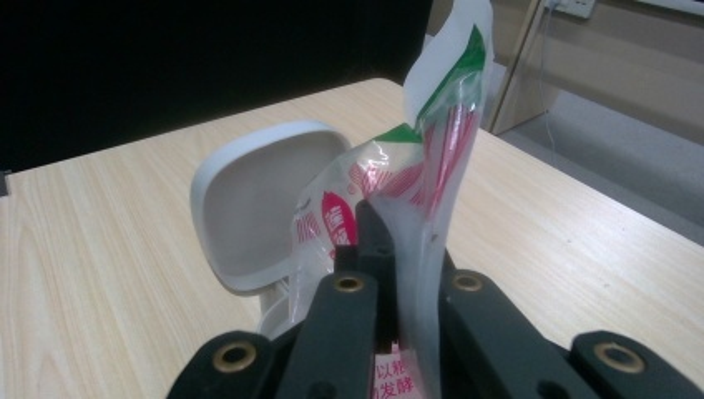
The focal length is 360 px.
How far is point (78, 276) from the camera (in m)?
0.288
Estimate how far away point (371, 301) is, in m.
0.068
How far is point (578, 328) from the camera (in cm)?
29.1
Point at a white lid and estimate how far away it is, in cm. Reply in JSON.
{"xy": [253, 178], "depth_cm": 14.1}
